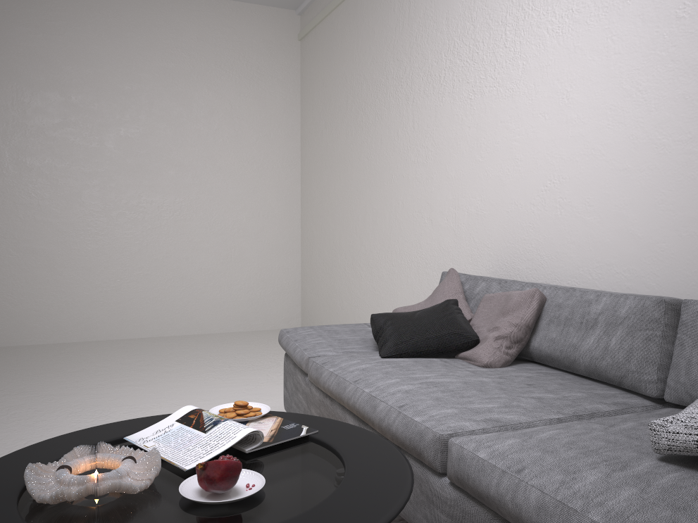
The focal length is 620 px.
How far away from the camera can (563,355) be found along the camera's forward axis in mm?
2248

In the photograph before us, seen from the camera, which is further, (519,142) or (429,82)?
(429,82)

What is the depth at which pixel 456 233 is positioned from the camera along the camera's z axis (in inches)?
145

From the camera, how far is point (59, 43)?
5.52 meters

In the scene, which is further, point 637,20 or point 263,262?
point 263,262

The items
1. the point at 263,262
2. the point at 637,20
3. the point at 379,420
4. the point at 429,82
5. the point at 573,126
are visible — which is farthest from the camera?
the point at 263,262

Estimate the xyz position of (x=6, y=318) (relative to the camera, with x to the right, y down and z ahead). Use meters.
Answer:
(-2.91, 0.49, 5.45)

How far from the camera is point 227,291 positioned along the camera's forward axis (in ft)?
20.2

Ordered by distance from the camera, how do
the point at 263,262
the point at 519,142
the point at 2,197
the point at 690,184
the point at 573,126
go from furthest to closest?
the point at 263,262 → the point at 2,197 → the point at 519,142 → the point at 573,126 → the point at 690,184

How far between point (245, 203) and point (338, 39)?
1823 millimetres

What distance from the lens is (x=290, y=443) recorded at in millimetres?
1542

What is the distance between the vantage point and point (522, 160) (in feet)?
10.1

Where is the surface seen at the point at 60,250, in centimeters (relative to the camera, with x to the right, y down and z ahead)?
(-253, -9, 559)

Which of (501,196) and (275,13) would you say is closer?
(501,196)

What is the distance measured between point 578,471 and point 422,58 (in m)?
3.23

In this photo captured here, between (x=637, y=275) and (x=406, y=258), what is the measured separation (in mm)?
1976

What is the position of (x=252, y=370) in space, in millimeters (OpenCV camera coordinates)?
(-678, 770, 4434)

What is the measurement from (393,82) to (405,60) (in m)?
0.21

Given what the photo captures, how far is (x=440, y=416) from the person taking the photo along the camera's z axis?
1.75 meters

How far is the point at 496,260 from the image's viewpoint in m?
3.31

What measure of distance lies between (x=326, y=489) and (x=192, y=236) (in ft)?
16.4

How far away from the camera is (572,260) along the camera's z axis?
2.77 meters

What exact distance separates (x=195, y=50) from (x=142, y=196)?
4.83 ft
